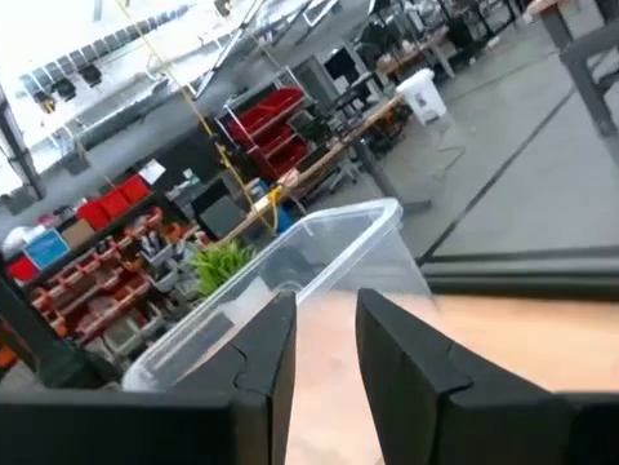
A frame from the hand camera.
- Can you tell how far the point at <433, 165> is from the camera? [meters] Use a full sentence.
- The estimated depth of the point at <433, 165> from the camera is 3.60 meters.
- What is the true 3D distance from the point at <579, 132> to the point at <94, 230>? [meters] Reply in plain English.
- Straight-line distance, the point at <579, 132> to the point at <94, 230>: 2.84 meters.
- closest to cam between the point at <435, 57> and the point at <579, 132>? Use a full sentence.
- Between the point at <579, 132> and the point at <435, 57>, the nearer to the camera turns out to be the point at <579, 132>.
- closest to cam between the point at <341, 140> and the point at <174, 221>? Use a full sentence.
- Weighing the point at <341, 140> against the point at <174, 221> for camera distance, the nearer is the point at <174, 221>.
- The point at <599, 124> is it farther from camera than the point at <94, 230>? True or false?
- True.
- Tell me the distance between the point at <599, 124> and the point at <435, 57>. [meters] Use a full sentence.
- The 3D distance between the point at <599, 124> and the point at <435, 57> comes to 3.06 meters.
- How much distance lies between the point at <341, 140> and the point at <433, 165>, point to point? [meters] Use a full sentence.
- distance from the point at <341, 140> to the point at <433, 165> is roughly 1.26 meters
